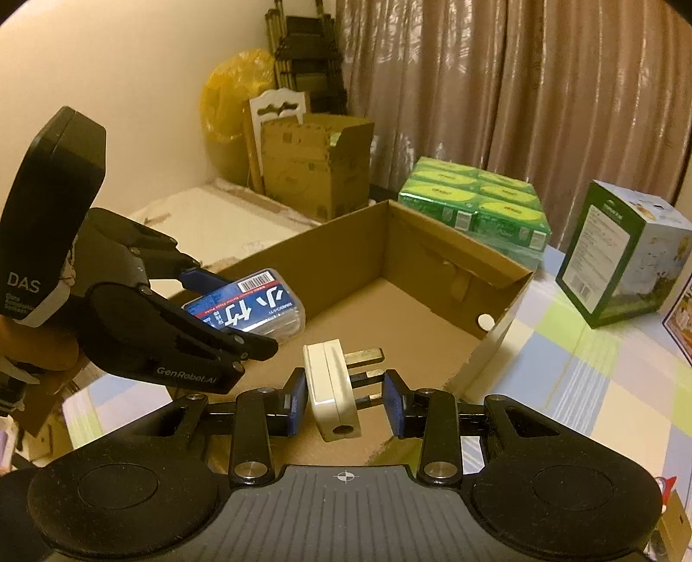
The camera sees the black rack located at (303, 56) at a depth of 142.1 centimetres.
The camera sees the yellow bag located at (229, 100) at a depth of 118.0 centimetres.
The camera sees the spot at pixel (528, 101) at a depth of 102.4 centimetres.
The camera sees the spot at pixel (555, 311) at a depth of 44.6 centimetres.
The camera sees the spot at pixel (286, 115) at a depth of 133.2 centimetres.
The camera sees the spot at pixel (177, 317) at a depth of 15.0 centimetres.
